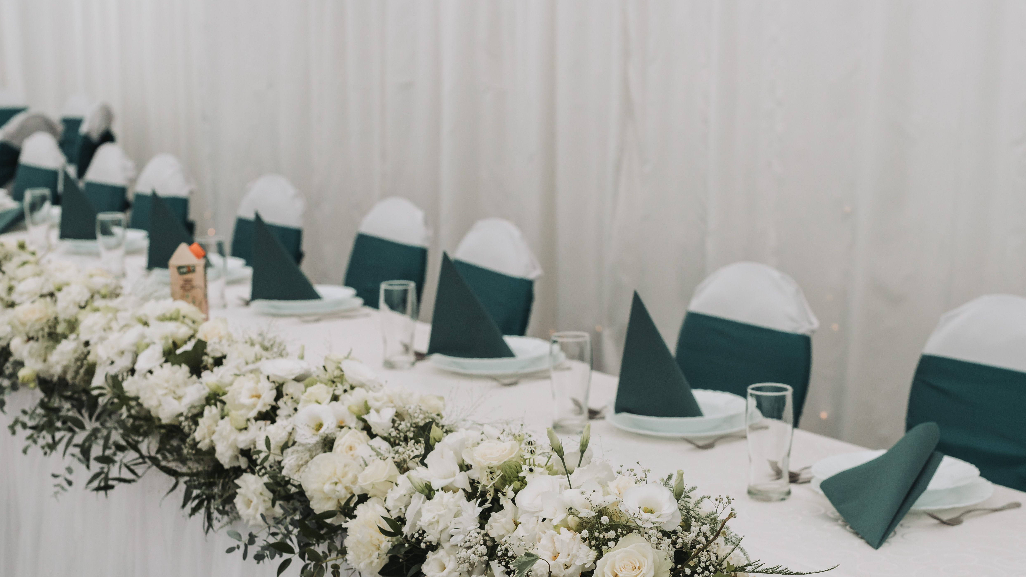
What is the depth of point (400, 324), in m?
2.336
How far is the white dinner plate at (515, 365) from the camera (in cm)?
229.7
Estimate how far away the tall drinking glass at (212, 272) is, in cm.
325.8
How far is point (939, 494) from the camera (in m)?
1.632
